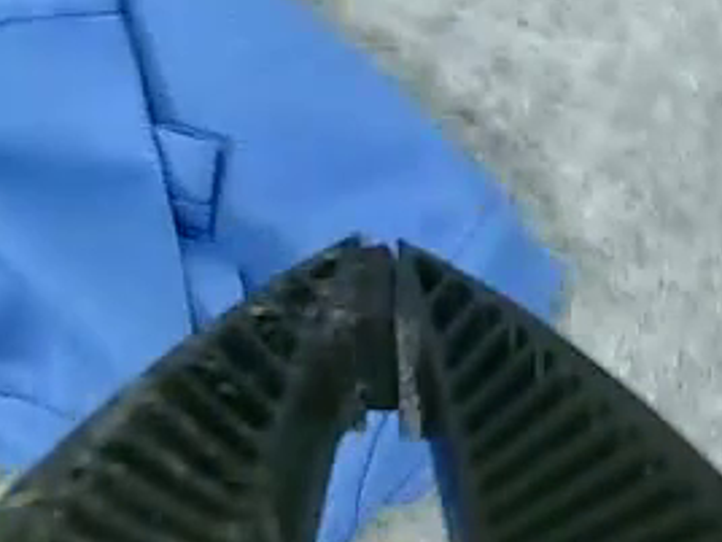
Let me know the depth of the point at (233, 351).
11.6 centimeters
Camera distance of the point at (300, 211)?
24.9 centimeters
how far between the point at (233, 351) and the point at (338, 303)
1.3 centimeters
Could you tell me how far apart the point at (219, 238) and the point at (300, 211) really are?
1.7 centimeters
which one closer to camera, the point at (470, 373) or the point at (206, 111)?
The point at (470, 373)
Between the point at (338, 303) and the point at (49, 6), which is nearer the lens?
The point at (338, 303)
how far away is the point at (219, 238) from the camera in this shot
24.9 centimeters
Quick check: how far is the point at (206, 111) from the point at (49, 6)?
3.5 centimeters
